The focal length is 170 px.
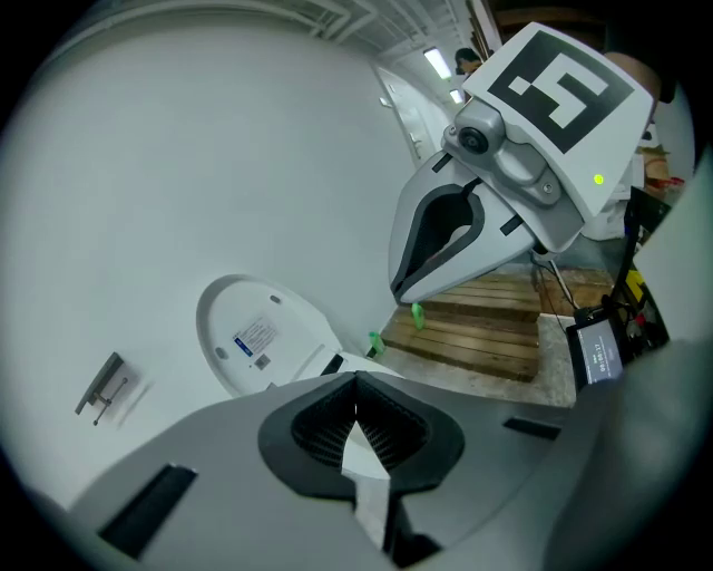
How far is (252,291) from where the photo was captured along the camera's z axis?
560 millimetres

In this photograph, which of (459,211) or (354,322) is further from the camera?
(354,322)

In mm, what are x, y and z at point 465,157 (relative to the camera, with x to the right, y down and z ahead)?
(72, -85, 83)

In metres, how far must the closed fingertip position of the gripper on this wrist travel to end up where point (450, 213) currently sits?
0.13

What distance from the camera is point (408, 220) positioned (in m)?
0.12

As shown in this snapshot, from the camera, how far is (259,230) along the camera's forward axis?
0.63m

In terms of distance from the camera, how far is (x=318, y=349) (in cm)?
71.2

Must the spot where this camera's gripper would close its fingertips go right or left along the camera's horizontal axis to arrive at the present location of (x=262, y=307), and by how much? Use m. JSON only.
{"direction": "left", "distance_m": 0.355}

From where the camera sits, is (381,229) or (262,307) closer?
(262,307)

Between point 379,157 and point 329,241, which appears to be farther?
point 379,157

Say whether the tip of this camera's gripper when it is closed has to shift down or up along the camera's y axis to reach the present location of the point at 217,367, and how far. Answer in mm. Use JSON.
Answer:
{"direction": "down", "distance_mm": 207}

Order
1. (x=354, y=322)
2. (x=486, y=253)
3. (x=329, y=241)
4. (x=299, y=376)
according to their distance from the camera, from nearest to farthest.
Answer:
(x=486, y=253) → (x=299, y=376) → (x=329, y=241) → (x=354, y=322)

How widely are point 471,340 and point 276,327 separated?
3.512 ft

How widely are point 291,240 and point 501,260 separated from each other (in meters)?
0.78

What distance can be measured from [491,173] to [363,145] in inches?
54.23

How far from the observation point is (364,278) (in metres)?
1.11

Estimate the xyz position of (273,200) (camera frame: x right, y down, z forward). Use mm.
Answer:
(-363, -384, 655)

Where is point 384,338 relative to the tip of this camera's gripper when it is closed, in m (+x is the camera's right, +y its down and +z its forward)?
(0.211, 0.335, 1.118)

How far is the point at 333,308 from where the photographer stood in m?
0.93

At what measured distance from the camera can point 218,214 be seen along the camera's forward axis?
508mm

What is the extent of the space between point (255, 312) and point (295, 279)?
25.5 cm

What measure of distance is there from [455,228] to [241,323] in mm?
652

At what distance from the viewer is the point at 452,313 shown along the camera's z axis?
3.641 ft

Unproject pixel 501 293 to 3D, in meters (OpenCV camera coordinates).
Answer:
(0.978, 0.047, 0.923)

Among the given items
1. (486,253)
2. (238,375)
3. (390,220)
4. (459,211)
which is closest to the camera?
(486,253)

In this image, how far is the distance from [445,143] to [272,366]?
727 millimetres

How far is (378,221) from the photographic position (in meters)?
1.19
